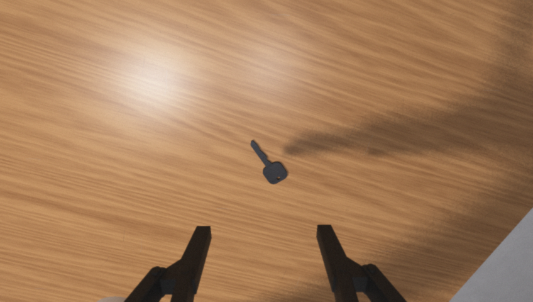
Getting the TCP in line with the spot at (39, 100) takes 21.8cm left and 6.7cm up.
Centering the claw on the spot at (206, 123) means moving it 5.7cm left and 4.4cm up.
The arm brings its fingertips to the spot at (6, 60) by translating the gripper 23.5cm left, 10.3cm up and 11.4cm forward.
